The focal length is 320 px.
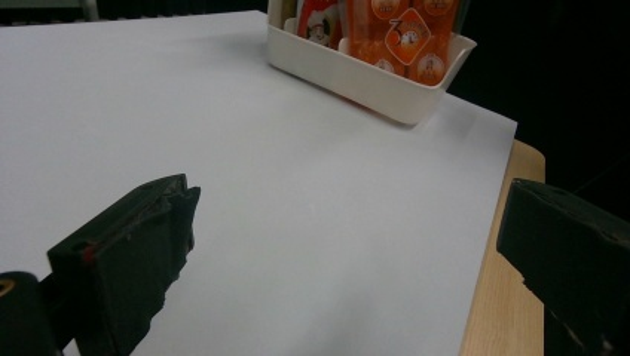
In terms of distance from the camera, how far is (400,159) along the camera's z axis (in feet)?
1.032

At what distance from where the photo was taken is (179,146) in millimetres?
251

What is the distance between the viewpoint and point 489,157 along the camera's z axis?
0.366 meters

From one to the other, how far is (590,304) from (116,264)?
0.303 feet

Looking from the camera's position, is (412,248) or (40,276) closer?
(40,276)

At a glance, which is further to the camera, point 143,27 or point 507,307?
point 143,27

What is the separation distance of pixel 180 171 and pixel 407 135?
0.789 ft

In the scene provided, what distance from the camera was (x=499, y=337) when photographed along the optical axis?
0.671ft

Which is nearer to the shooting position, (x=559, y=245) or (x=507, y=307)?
(x=559, y=245)

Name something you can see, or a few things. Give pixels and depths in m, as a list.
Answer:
- white plastic bin [357, 70]: 0.351 m

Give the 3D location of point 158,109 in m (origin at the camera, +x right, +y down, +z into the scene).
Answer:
(-0.138, -0.061, 0.284)

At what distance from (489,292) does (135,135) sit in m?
0.289

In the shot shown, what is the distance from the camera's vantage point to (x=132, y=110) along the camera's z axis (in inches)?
10.75

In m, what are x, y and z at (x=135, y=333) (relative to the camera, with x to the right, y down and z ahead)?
(-0.038, 0.033, 0.067)

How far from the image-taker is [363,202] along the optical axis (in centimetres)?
25.1

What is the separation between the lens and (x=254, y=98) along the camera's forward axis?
0.341 m

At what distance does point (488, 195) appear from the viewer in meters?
0.304

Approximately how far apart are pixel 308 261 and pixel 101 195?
133 mm
